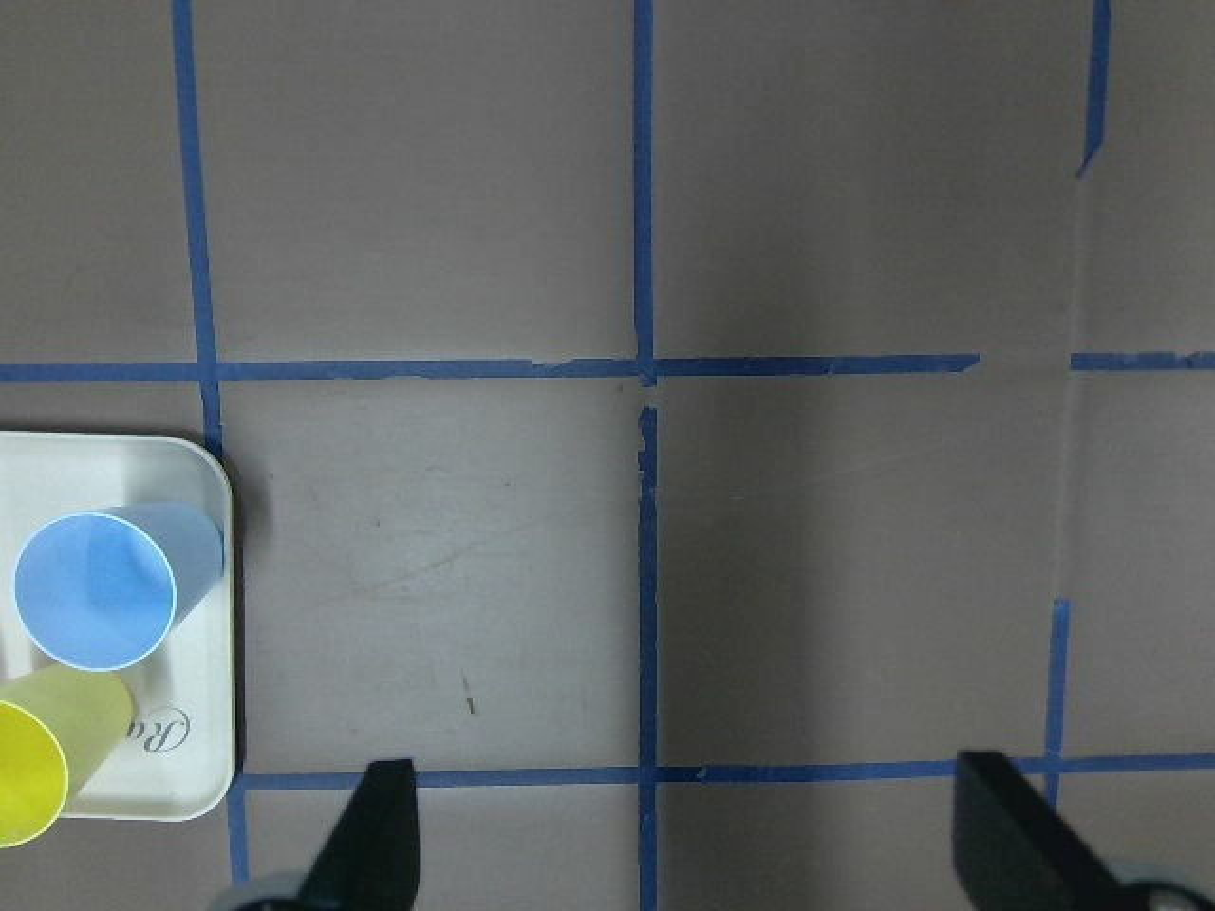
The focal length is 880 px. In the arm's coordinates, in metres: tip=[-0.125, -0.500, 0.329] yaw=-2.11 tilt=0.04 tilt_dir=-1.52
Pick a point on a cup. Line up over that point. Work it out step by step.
Cup: pixel (107, 579)
Going straight down, the gripper lands at: (622, 505)
Offset right in the image ≈ -0.276 m
Offset up in the image ≈ -0.030 m
Image right, in the arm's axes = (cos(yaw), sin(yaw)) = (cos(-2.11), sin(-2.11)) = (-0.513, -0.858)
Image up, in the arm's axes = (-sin(yaw), cos(yaw)) = (0.858, -0.513)
Move = offset right * image right + offset up * image up = -0.276 * (-0.513, -0.858) + (-0.030) * (0.858, -0.513) = (0.116, 0.252) m
New position = tip + move = (-0.125, -0.500) + (0.116, 0.252) = (-0.009, -0.248) m
Distance to move = sqrt(0.116^2 + 0.252^2) = 0.277 m
Lined up already (within 0.02 m)? 0.277 >= 0.02, so no
